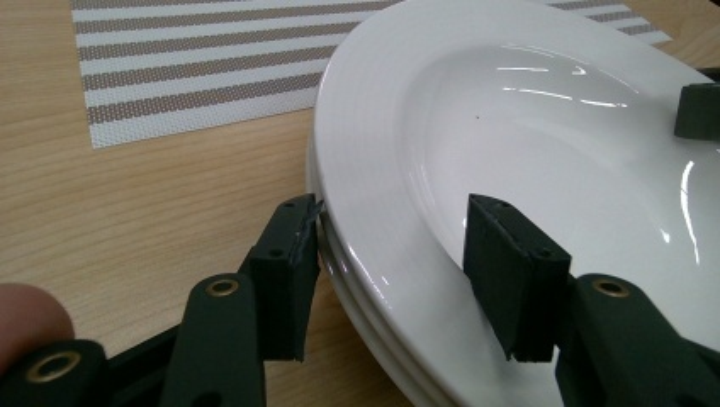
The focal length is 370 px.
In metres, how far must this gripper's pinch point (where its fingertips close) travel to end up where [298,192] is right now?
0.061

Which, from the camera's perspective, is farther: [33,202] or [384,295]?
[33,202]

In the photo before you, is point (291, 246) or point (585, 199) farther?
point (585, 199)

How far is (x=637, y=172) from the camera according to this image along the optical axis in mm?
177

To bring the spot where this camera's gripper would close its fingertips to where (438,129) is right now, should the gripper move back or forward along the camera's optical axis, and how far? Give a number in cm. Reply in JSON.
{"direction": "forward", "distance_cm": 4.0}

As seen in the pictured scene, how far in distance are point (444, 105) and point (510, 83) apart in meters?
0.045

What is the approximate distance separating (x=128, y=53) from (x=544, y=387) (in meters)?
0.225

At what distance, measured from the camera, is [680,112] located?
6.54 inches

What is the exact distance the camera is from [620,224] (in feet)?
0.533

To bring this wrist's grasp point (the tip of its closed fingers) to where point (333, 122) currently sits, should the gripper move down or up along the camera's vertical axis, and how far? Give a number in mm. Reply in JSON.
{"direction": "up", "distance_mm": 30}

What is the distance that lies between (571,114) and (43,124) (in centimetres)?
24.3

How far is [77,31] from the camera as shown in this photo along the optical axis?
0.622ft

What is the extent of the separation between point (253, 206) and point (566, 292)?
120 millimetres

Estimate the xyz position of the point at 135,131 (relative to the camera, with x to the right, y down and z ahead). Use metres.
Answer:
(-0.100, -0.032, 0.162)

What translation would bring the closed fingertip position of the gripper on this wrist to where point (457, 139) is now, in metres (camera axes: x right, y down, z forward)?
(0.033, -0.035, 0.047)

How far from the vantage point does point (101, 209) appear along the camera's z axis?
140mm

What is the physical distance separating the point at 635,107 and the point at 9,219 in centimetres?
27.1

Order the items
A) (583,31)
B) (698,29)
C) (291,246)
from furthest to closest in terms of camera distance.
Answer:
(698,29) → (583,31) → (291,246)

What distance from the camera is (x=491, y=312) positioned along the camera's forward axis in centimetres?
7.9

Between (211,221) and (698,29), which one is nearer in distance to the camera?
(211,221)

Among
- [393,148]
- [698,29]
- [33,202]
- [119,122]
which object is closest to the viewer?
[393,148]

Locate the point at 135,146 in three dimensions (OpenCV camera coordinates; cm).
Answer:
(-9.7, -2.5, 15.8)

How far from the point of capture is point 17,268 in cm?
12.3

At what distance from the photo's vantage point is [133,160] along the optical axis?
0.154 meters

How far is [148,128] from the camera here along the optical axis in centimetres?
16.4

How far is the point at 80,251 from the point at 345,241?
0.106 m

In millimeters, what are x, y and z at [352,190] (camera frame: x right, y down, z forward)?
(-2, -3, 92)
